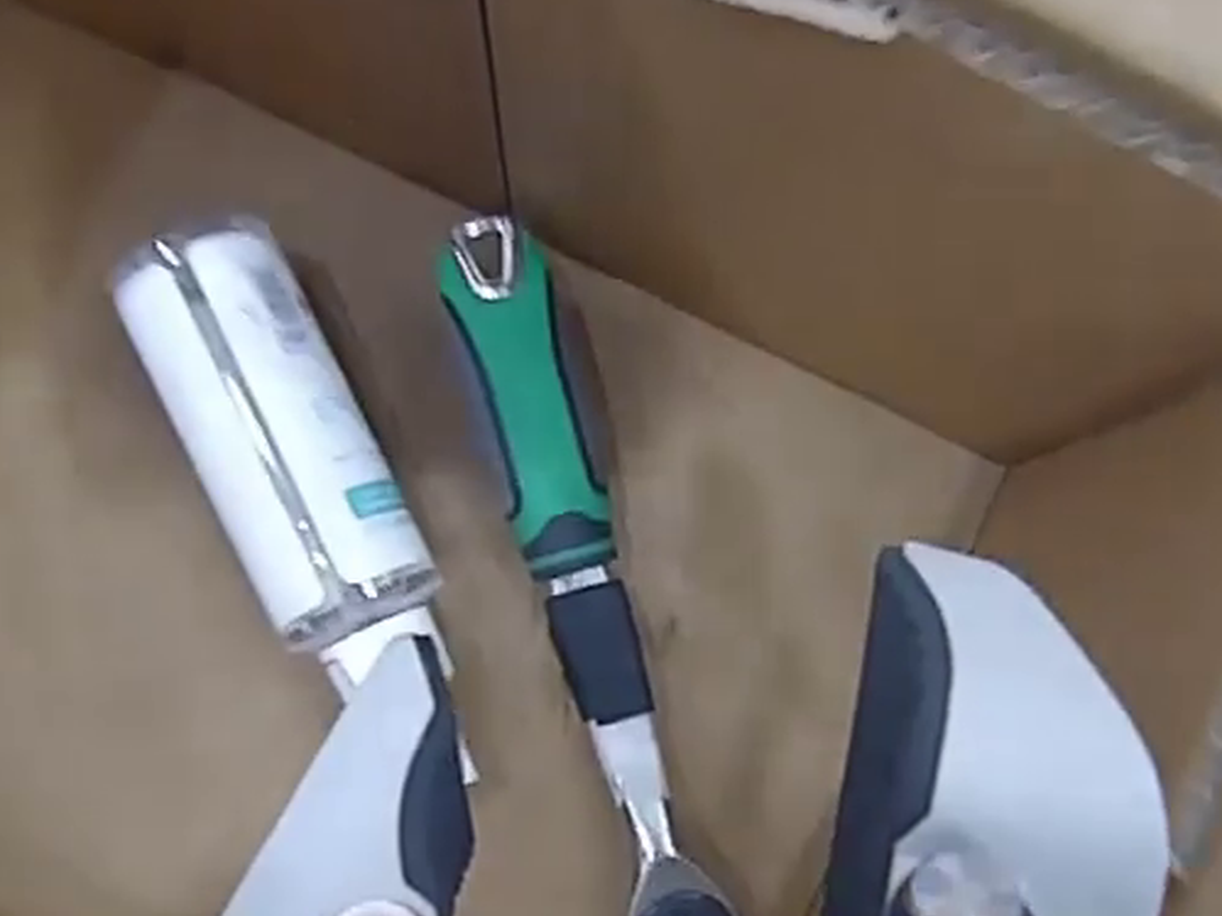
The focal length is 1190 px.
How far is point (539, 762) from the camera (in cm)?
30.2
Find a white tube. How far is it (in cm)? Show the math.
Location: (292, 456)
Edge pixels: (203, 488), (361, 410)
Size in pixels = √((361 − 203)² + (488 − 410)²) = 176 px
Real size ≈ 3.9 cm
Depth = focal length × real size ÷ size in pixels = 1190 × 3.9 ÷ 176 = 26.4 cm
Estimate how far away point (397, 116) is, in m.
0.263
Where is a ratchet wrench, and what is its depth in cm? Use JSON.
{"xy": [552, 456], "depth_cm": 27.6}
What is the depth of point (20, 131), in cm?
29.0
